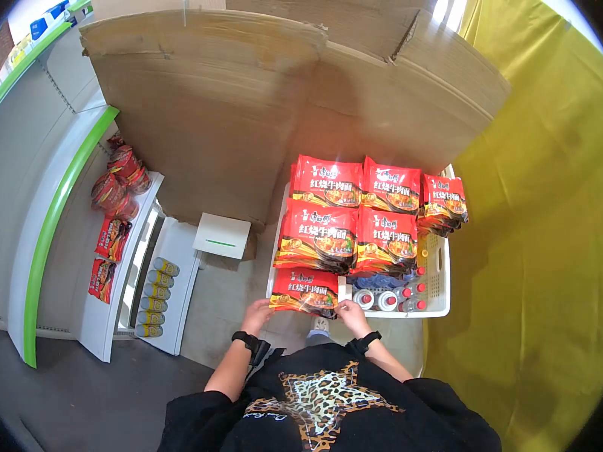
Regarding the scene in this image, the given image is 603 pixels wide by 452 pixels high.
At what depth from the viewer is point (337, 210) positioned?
536mm

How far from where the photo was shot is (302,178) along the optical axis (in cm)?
57.2

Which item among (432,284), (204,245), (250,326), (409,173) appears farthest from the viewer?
(204,245)

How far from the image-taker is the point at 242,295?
1.334m

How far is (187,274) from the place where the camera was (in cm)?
123.9

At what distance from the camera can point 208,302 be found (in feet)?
4.083

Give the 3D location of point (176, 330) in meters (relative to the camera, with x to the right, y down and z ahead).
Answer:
(-0.723, 0.612, 1.107)

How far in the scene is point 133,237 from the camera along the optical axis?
741 mm

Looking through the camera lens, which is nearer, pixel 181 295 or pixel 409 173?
pixel 409 173

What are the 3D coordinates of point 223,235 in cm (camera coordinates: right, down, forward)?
(-40.6, 5.3, 116.0)

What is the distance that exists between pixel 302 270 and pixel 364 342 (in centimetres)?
26.2

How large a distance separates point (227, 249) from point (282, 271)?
1.944 ft

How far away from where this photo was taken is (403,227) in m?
0.534

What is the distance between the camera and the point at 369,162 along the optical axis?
0.583 metres

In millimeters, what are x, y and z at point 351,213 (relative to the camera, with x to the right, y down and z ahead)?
(119, -28, 541)

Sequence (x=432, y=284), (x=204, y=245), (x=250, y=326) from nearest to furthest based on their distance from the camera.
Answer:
(x=250, y=326) → (x=432, y=284) → (x=204, y=245)

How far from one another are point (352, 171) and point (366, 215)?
130 mm

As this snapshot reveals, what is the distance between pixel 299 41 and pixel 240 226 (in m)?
0.973

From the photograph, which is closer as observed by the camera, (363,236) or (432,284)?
(363,236)

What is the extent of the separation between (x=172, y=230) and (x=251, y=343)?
116.3cm

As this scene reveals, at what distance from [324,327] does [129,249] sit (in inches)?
42.50

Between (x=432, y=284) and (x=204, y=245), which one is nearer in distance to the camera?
(x=432, y=284)

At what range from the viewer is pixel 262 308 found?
556 millimetres
